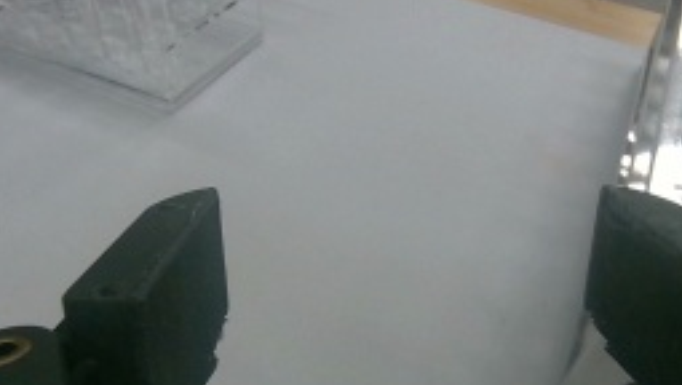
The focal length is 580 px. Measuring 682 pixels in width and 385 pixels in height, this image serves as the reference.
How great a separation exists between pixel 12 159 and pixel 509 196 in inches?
8.63

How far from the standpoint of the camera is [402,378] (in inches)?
7.37

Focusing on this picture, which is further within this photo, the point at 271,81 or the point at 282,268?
the point at 271,81

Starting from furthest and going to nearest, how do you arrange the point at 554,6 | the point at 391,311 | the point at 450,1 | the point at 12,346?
1. the point at 554,6
2. the point at 450,1
3. the point at 391,311
4. the point at 12,346

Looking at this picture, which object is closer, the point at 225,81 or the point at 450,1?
the point at 225,81

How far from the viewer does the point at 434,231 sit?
0.774 feet

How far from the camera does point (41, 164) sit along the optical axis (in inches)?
10.25

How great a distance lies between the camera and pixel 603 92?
31.2cm

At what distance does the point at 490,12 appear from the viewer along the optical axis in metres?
0.37

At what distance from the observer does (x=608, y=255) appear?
9.3cm

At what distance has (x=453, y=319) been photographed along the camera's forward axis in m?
0.20

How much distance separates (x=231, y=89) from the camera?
306mm

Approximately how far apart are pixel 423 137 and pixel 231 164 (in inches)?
3.59

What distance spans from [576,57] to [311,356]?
0.24 m

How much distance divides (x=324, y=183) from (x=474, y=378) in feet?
0.35

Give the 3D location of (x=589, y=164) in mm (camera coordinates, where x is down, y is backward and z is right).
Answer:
(-13, -268, 117)

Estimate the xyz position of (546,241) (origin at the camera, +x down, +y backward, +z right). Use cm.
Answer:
(2.0, -23.3, 8.4)

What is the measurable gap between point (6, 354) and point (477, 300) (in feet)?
0.55

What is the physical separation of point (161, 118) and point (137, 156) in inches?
1.10

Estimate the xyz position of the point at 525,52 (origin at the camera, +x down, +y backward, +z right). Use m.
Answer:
(-0.081, -0.339, 0.107)

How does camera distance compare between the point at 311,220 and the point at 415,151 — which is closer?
the point at 311,220

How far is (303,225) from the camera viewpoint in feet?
0.78

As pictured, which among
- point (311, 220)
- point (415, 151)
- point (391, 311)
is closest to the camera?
point (391, 311)
